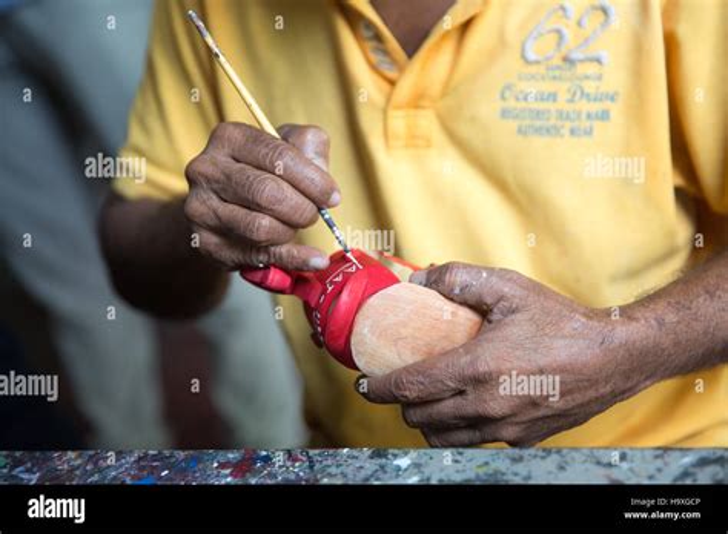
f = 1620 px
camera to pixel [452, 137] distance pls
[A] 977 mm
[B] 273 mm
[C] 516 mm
[A] 977 mm
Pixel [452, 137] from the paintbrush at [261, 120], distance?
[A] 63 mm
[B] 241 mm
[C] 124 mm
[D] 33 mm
[C] 124 mm
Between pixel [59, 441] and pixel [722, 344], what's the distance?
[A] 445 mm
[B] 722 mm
[A] 445 mm
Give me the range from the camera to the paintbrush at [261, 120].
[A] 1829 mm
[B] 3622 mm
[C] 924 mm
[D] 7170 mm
[C] 924 mm
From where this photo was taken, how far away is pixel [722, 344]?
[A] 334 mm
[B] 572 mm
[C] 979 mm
[C] 979 mm
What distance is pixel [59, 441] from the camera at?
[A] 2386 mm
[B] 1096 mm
[B] 1096 mm
